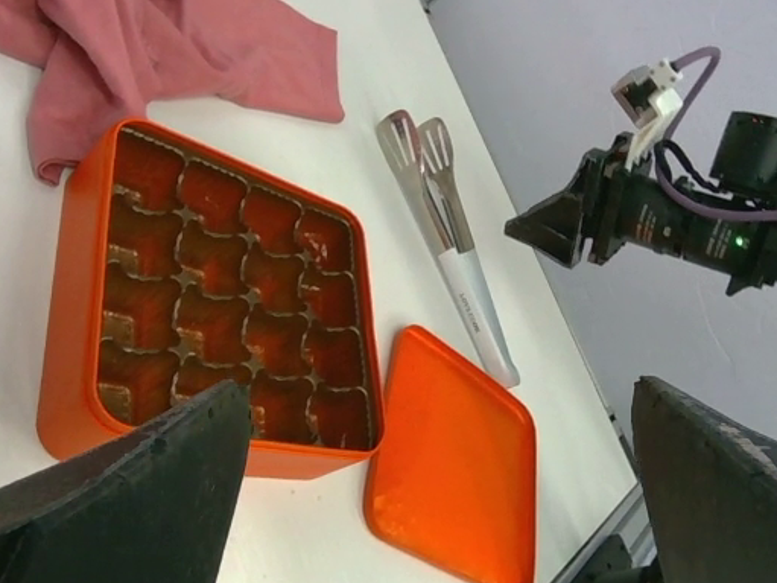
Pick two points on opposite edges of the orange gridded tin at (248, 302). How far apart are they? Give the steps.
Actual size ~ 19.0 cm
Endpoints: (54, 285), (370, 313)
Size in pixels = sqrt((370 - 54)**2 + (313 - 285)**2) = 317 px
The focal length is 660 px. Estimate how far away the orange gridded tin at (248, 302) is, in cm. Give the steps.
Distance = focal length * actual size / size in pixels = 660 * 19.0 / 317 = 39.6 cm
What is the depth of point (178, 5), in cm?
49.3
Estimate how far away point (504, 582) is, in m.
0.532
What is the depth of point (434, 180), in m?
0.661
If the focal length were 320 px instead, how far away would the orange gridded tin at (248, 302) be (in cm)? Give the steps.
Distance = focal length * actual size / size in pixels = 320 * 19.0 / 317 = 19.2 cm
